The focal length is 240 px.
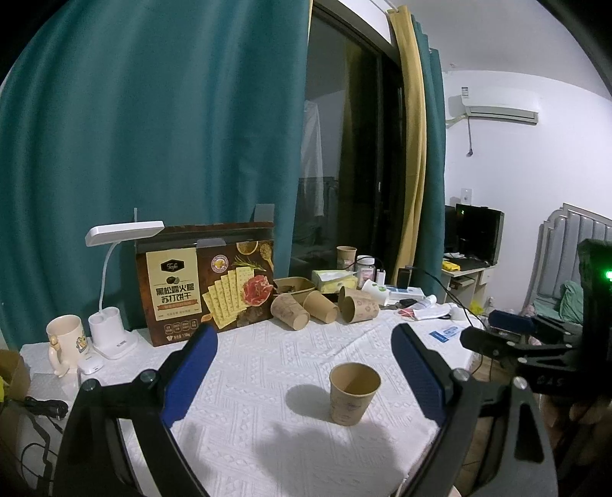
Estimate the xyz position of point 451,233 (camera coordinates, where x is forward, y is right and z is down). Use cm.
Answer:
(161.7, 119.9, -22.5)

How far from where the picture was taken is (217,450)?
22.4 centimetres

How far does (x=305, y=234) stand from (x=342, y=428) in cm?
135.6

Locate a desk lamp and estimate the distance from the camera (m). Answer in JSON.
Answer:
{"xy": [107, 328], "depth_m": 0.360}

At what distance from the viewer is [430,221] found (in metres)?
1.125

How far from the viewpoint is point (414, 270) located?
1229 millimetres

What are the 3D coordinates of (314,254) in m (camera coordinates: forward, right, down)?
(1.525, 0.076, -0.042)

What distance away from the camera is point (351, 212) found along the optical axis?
55.32 inches

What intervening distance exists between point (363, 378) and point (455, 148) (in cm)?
239.6

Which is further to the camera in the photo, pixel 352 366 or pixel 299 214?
pixel 299 214

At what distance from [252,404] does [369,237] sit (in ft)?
3.849

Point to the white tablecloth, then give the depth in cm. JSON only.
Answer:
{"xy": [268, 382], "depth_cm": 38.1}

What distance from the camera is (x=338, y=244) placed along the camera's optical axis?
148.3 cm

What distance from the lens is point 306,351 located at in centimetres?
48.4

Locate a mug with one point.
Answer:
(67, 337)

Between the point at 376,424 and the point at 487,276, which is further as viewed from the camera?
the point at 487,276

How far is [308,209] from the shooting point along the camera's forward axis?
61.72 inches

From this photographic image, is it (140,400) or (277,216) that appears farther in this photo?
(277,216)

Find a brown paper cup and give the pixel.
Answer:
(354, 394)

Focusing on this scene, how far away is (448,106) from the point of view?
168.8cm

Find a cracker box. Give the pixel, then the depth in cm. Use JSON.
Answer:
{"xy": [209, 287], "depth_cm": 48.8}

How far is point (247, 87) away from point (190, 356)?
2.235ft
